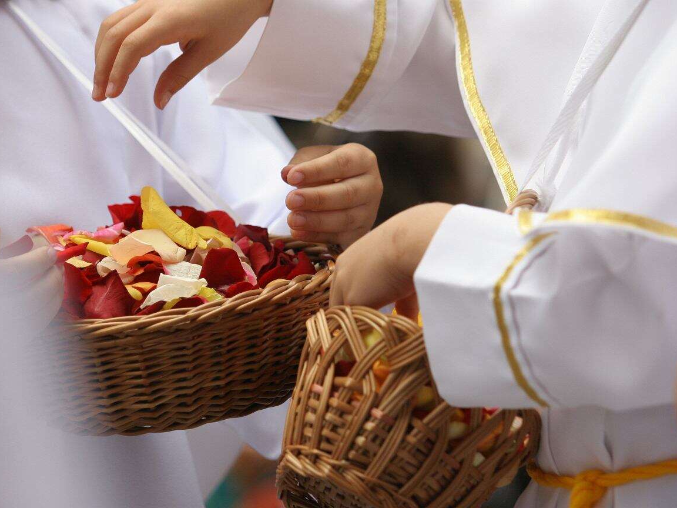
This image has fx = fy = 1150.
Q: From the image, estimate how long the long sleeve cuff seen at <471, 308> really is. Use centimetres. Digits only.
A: 12.1
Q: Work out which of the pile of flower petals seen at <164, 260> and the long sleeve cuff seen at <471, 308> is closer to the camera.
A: long sleeve cuff
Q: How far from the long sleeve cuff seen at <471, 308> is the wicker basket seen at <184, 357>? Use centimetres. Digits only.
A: 25.3
